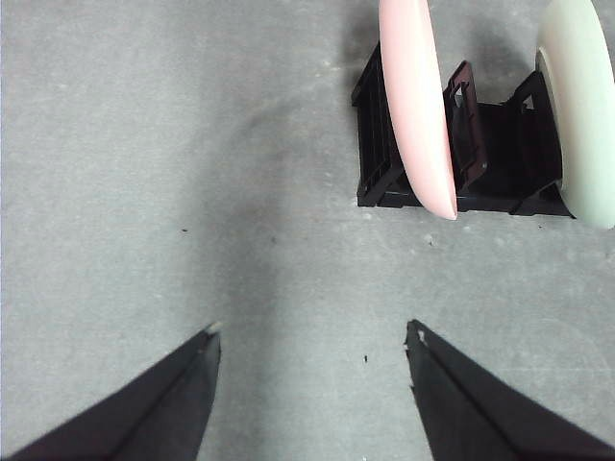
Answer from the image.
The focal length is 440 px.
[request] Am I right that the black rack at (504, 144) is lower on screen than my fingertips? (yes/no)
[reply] No.
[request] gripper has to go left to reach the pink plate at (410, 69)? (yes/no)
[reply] No.
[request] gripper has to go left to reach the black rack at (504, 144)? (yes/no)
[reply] No.
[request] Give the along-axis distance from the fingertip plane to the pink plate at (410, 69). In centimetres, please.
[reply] 18.6 centimetres.
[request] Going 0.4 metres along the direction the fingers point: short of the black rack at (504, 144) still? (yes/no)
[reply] No.
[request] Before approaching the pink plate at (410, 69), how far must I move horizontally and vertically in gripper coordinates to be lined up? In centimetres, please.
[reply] 5.9 centimetres to the right and 7.0 centimetres up.
